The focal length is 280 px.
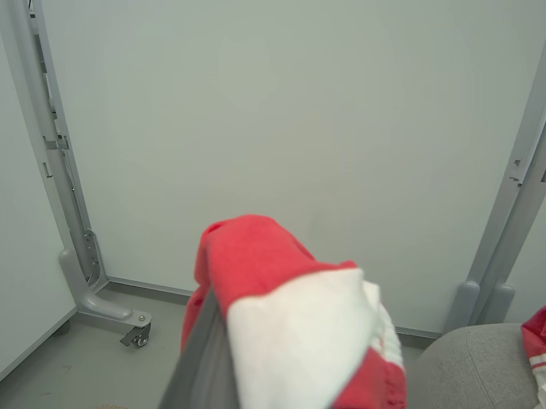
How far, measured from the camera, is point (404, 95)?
1.709 feet

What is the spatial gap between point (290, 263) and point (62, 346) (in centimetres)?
90.2

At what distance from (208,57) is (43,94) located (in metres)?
0.385

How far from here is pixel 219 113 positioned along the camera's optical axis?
1.908ft

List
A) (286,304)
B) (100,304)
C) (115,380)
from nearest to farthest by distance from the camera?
(286,304)
(115,380)
(100,304)

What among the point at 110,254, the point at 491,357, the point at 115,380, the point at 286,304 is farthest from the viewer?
the point at 110,254

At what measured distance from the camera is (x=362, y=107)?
1.769ft

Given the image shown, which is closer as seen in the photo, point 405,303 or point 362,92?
point 362,92

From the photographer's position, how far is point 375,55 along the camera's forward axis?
0.500 m

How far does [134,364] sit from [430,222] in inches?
29.72

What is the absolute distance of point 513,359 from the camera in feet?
1.066

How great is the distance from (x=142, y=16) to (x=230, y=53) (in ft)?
0.626

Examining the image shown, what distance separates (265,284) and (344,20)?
545mm

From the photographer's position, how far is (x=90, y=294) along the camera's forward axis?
699mm

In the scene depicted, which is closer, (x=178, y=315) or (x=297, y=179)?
(x=297, y=179)

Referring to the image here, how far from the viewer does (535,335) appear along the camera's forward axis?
32.9 centimetres

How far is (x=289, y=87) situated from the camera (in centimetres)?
54.1

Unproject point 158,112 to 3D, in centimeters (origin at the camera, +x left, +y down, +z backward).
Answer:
(25.5, -20.6, -60.0)

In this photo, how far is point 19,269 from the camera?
0.534 m

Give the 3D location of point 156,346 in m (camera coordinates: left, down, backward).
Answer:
(0.307, 0.375, -0.702)

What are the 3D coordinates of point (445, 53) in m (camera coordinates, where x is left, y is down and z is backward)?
(-0.290, -0.256, -0.485)

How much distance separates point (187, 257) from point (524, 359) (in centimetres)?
66.4
